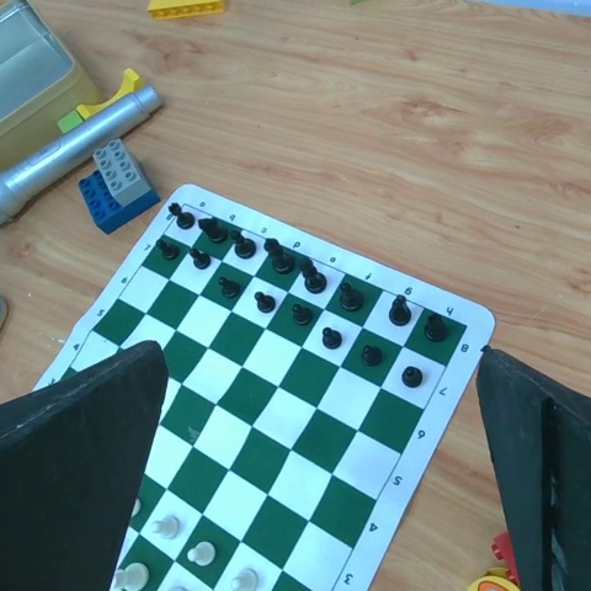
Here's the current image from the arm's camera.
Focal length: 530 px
> tcp to the board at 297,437 along the approach axis, how far
Measure in cm. Just the number.
9.2
> Give the lateral move that would center the gripper on the white pawn at 202,553. Measure in cm.
left by 9.3
> How far do the fingertips need to slide left or right to match up with the board in cm?
left by 2.8
> 2.9 centimetres forward along the gripper axis — would that still leave it short of the white pawn at 202,553? (Y/N)
N
